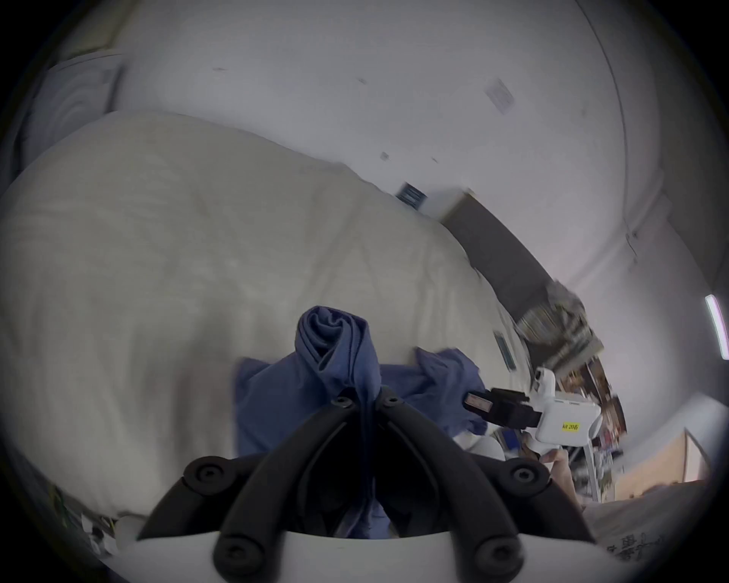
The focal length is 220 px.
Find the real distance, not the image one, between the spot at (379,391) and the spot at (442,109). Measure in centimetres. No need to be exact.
134 centimetres
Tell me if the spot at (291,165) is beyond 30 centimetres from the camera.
Yes
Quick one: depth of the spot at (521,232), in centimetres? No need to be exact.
169 centimetres
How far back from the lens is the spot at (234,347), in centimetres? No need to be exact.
22 centimetres
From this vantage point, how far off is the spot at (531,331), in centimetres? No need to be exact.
72 centimetres
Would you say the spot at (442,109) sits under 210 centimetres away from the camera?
Yes
